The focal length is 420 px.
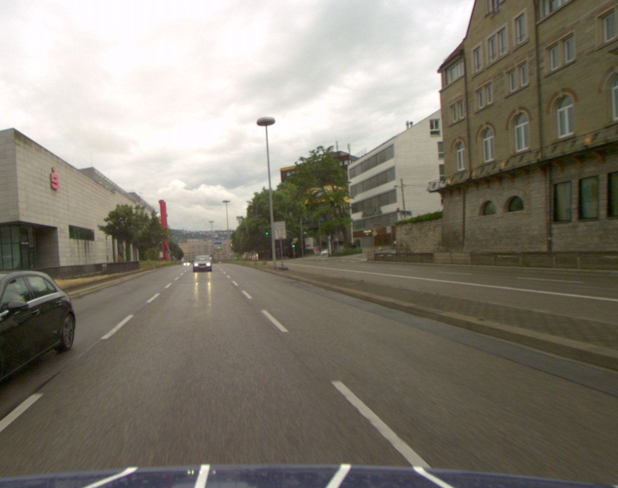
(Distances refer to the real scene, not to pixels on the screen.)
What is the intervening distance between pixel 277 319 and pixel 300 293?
5.75 meters

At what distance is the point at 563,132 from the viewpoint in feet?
94.2

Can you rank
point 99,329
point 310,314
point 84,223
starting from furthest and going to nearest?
point 84,223 → point 310,314 → point 99,329

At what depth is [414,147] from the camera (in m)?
65.7

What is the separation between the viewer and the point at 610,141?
25.6m

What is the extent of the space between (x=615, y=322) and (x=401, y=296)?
465cm

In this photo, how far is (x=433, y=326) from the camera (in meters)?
9.21

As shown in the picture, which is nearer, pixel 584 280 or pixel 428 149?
pixel 584 280

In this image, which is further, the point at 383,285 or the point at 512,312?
the point at 383,285

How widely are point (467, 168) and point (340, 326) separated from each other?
3090cm

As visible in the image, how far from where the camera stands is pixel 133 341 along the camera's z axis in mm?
7366

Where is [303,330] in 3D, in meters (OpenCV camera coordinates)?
(-0.20, 1.80, 8.75)

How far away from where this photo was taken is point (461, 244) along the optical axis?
123 ft

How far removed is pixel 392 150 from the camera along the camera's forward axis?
66886 mm

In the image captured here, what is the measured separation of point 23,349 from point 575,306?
11.9m

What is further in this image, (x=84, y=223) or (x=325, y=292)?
(x=84, y=223)

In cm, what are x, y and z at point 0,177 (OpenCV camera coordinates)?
(-2498, -557, 2896)

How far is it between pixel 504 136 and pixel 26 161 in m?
36.3

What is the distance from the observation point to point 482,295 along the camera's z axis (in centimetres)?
1449

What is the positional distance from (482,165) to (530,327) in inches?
1150

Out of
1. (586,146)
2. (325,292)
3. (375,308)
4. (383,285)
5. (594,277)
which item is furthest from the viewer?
(586,146)

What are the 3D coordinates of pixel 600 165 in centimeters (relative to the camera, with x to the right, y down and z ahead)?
(1439, -400, 2614)

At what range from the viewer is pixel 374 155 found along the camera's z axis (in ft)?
240
